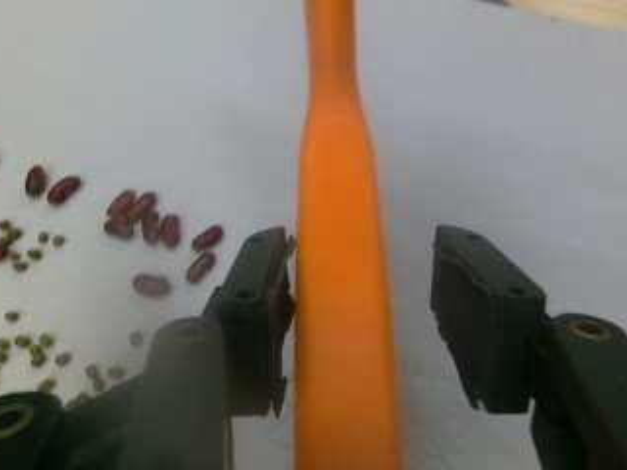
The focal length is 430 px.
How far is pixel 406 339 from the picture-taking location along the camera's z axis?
161mm

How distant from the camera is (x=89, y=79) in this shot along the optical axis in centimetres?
24.0

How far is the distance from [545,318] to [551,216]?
13.0 cm

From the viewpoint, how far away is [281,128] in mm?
214

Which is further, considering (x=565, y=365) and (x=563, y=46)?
(x=563, y=46)

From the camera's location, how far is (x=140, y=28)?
259 millimetres

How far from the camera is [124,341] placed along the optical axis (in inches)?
6.58

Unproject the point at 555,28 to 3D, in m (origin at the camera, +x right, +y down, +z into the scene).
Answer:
(0.138, -0.118, 0.237)

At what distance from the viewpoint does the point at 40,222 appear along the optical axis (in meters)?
0.196

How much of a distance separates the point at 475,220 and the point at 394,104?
0.245ft

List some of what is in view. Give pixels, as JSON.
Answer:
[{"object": "handle", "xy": [339, 243]}]

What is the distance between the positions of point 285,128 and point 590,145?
14.6 cm

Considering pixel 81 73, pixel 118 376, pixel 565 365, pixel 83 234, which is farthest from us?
pixel 81 73

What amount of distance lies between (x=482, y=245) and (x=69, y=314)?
16.2cm

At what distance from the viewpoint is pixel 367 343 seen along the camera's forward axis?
77mm

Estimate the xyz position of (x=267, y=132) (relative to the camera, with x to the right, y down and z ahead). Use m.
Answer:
(-0.023, -0.051, 0.214)

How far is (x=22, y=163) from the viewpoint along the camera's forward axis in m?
0.214

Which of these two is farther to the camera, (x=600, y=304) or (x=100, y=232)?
(x=100, y=232)
